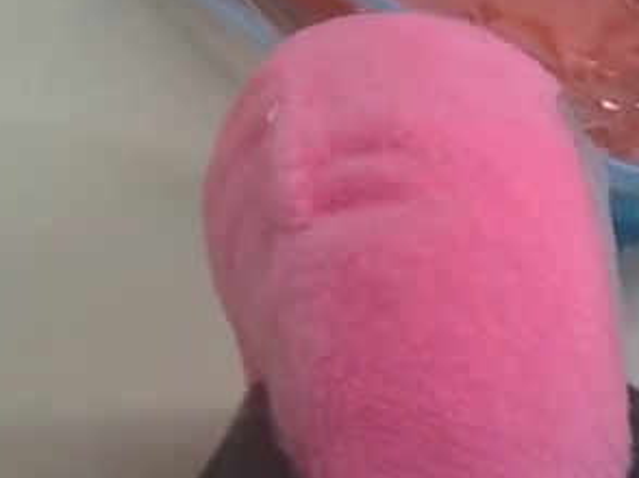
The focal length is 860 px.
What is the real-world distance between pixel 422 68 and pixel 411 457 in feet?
0.123

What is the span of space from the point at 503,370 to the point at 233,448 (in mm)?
21

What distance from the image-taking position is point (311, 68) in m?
0.083

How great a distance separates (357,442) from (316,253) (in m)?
0.016

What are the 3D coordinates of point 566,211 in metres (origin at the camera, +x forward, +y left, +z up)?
(0.069, -0.020, 0.002)

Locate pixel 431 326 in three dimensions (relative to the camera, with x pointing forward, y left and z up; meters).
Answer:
(0.060, -0.008, -0.006)

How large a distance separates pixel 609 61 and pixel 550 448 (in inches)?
7.68

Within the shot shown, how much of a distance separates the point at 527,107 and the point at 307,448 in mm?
37

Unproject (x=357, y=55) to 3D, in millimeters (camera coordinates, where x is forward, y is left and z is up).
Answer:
(83, -4, 17)

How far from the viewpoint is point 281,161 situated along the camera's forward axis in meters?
0.075

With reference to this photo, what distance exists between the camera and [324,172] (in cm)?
7.2

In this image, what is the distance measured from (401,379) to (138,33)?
0.524ft

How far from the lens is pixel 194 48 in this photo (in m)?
0.202

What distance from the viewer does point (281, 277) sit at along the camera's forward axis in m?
0.068

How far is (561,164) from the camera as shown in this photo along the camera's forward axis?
2.87 inches

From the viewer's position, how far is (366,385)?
60mm

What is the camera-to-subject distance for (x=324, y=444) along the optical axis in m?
0.059

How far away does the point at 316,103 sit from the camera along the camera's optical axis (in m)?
0.079
